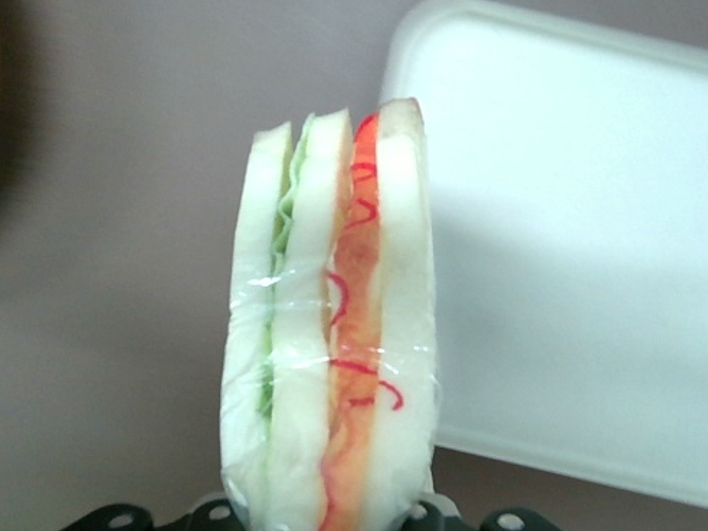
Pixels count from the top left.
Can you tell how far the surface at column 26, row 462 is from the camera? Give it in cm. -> 41.6 centimetres.
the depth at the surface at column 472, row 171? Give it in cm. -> 33.1 centimetres.
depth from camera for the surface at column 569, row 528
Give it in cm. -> 38.4 centimetres.
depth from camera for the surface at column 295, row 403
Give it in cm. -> 11.4 centimetres.
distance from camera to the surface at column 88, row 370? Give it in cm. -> 39.1 centimetres.
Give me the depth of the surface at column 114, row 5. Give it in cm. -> 33.0 centimetres.
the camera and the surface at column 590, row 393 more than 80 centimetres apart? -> No.
